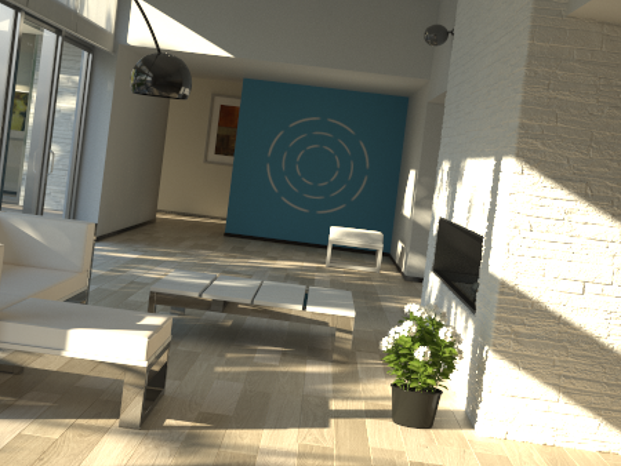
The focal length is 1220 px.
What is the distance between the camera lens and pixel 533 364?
567 centimetres

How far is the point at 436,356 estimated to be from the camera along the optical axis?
5732mm

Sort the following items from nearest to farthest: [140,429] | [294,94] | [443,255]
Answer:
[140,429] → [443,255] → [294,94]

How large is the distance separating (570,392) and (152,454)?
208 cm

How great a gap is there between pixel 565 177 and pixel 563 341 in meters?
0.75

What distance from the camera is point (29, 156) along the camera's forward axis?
10.8 metres

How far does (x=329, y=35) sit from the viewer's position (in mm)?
13254

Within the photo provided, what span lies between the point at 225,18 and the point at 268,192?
3987 mm

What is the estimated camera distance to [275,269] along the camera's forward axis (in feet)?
41.9

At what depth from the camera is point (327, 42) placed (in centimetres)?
1327

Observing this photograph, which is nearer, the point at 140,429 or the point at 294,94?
the point at 140,429

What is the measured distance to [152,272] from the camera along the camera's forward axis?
11.0m

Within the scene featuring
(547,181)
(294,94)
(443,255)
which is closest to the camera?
(547,181)

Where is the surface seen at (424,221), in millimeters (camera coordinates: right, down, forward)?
(1230, -132, 13357)

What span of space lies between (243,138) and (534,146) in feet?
37.2

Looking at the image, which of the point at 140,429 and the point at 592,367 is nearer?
the point at 140,429

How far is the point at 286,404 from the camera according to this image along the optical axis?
19.2 ft

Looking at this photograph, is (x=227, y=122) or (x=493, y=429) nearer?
(x=493, y=429)

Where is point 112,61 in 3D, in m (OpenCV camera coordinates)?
(-2.18, -1.89, 13.31)

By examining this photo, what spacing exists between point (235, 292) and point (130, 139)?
25.5 feet

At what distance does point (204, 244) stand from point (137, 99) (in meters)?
1.99

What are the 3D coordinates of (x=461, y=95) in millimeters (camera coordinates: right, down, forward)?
(1005, -917, 8176)

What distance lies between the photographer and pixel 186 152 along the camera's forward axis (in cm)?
2061
